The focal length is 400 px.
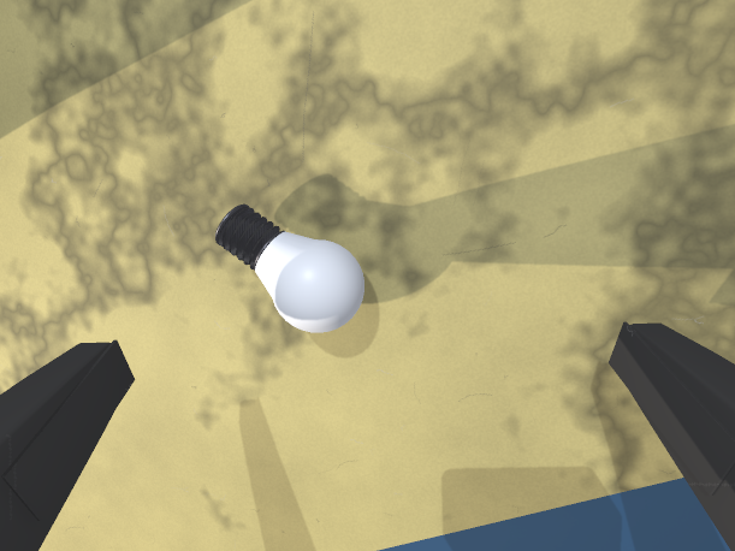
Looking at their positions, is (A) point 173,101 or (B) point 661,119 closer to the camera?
(B) point 661,119

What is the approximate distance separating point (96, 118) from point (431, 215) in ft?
0.362

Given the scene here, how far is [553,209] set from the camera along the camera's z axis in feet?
0.342

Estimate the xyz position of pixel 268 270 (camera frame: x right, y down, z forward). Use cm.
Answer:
(-2.5, -0.1, 10.2)

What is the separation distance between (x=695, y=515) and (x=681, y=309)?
2.41 inches

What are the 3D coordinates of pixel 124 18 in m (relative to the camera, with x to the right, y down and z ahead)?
(-0.072, -0.076, 0.120)

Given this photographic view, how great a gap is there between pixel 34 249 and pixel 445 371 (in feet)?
0.487

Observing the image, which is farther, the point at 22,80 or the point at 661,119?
the point at 22,80

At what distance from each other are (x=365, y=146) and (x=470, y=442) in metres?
0.093

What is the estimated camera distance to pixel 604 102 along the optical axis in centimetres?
9.7

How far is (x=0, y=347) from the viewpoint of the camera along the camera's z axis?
155mm

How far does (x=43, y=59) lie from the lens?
128mm

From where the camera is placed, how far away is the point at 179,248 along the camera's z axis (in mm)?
130

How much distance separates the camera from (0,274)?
0.486 feet

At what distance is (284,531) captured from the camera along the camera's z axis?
0.142 metres

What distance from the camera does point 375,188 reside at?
0.113m

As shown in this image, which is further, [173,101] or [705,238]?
[173,101]

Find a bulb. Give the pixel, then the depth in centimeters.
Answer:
(296, 270), 9.8 centimeters
